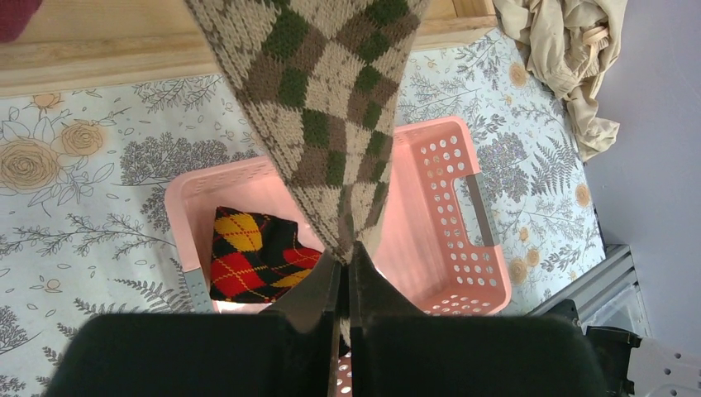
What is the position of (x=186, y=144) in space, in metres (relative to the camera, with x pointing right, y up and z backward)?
(-0.151, 0.053, -0.321)

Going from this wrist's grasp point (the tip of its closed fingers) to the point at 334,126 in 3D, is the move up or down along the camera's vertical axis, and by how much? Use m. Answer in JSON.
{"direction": "up", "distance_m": 0.043}

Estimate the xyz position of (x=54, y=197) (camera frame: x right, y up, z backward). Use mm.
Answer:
(-231, 4, -273)

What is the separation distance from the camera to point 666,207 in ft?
1.975

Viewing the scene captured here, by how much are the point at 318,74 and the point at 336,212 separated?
0.136 feet

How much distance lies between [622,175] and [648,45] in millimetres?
219

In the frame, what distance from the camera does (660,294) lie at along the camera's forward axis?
64.8 centimetres

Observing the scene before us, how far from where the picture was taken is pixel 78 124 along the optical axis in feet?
0.934

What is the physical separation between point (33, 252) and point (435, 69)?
463 millimetres

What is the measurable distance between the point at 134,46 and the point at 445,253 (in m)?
0.375

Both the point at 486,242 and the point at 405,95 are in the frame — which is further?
the point at 405,95

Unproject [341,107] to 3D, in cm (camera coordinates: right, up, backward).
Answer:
(-0.3, 3.0, -11.4)

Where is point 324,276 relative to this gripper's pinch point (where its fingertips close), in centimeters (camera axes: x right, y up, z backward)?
(-0.6, -0.2, 4.8)

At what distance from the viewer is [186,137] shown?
1.056 ft

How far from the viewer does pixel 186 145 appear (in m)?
0.321

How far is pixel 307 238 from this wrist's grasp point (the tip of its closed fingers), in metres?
0.217

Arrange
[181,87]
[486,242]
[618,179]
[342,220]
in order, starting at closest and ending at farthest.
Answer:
[342,220] < [181,87] < [486,242] < [618,179]

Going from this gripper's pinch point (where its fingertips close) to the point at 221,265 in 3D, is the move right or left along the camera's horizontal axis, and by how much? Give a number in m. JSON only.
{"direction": "left", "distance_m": 0.100}

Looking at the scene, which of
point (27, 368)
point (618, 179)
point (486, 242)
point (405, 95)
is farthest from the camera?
point (618, 179)

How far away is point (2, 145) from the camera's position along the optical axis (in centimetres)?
26.1

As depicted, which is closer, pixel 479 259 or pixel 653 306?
pixel 479 259

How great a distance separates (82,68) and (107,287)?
6.63 inches

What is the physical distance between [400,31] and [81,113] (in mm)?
291

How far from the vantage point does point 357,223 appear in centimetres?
14.2

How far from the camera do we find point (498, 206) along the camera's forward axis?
0.508 meters

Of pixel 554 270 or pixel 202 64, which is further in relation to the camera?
pixel 554 270

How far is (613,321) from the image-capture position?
61.5cm
